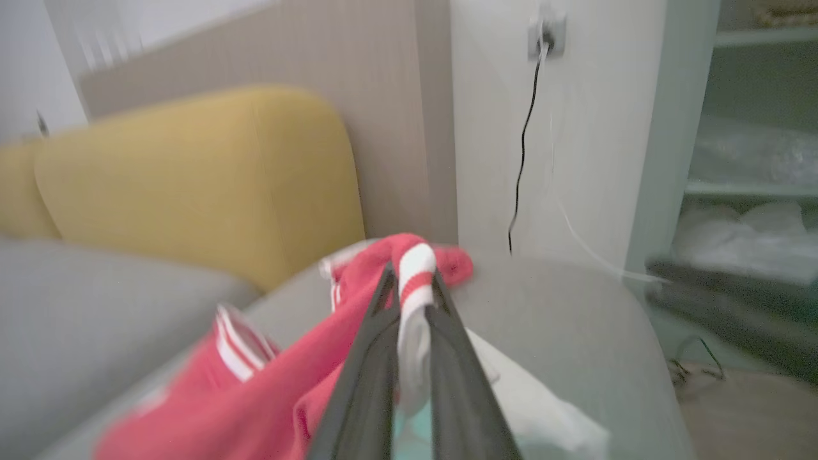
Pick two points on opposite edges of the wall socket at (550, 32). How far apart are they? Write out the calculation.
True size ≈ 8.8 cm
Opposite edges: (528, 31), (565, 33)
Size in pixels = √((565 - 528)² + (33 - 31)²) = 37 px
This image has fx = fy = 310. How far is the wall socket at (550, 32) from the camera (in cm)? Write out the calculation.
Distance from the camera = focal length · true size / size in pixels = 310 · 8.8 / 37 = 73.7 cm
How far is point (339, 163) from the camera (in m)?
0.71
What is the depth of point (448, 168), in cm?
87.9
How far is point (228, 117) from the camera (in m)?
0.56
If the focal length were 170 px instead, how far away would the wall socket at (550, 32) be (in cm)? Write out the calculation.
Distance from the camera = focal length · true size / size in pixels = 170 · 8.8 / 37 = 40.4 cm
